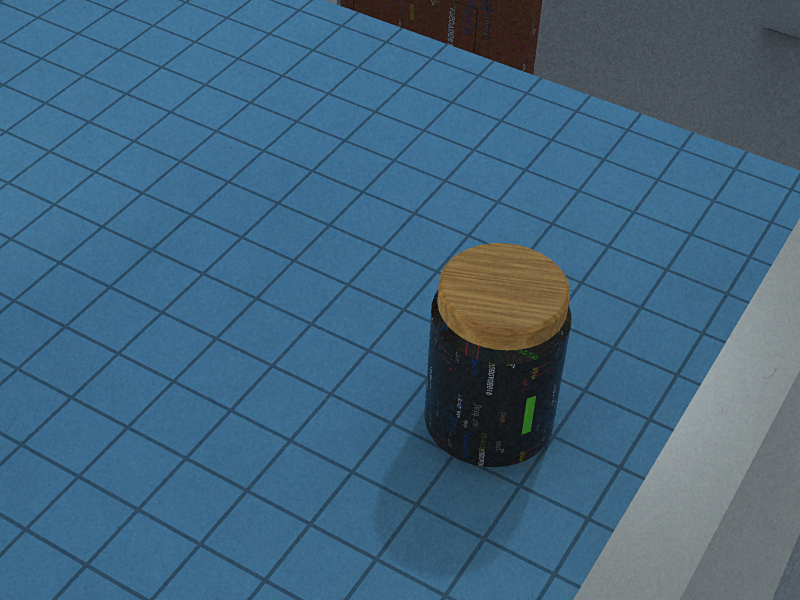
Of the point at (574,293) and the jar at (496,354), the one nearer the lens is the jar at (496,354).
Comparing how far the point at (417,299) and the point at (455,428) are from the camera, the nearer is the point at (455,428).
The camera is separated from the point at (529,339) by 63 centimeters.
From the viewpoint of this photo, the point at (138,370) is 75 centimeters away.
